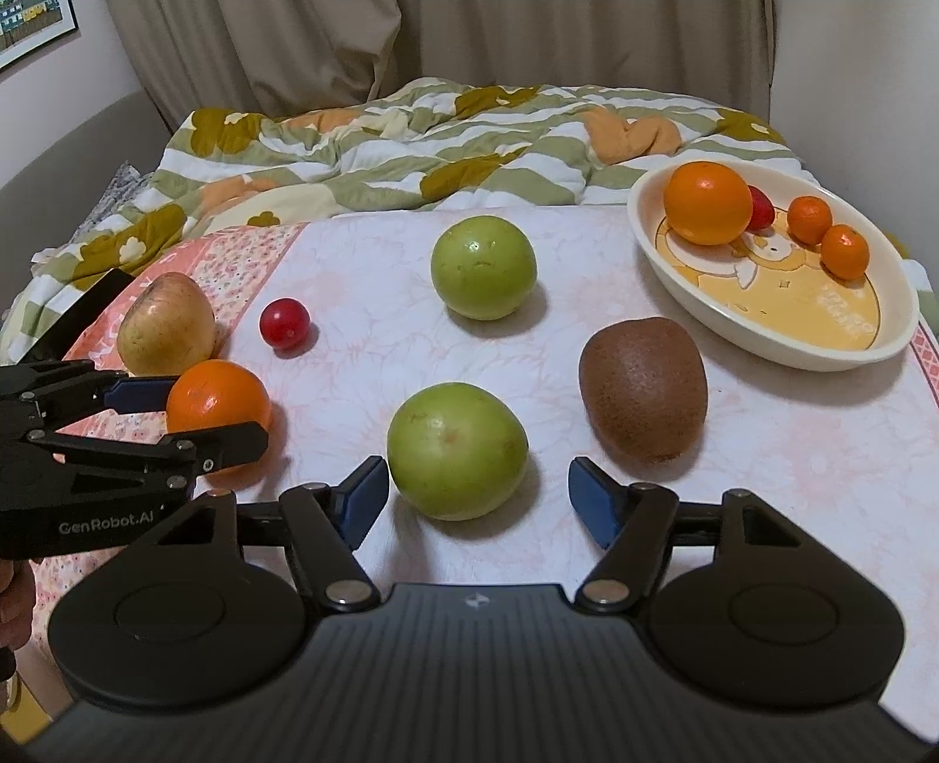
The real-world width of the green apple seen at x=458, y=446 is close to 5 centimetres.
